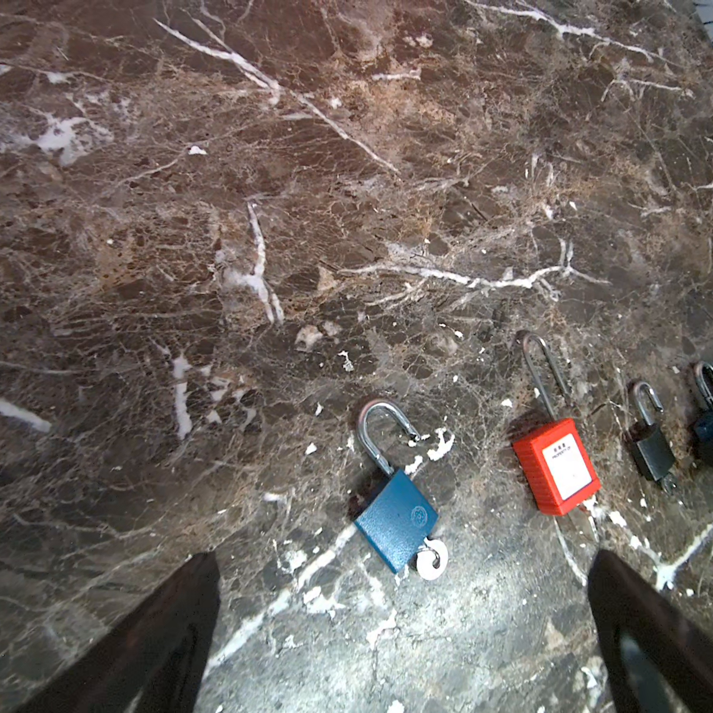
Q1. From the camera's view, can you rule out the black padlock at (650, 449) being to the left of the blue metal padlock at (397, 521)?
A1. Yes

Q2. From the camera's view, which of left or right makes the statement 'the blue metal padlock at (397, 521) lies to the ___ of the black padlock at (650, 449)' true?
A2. Left

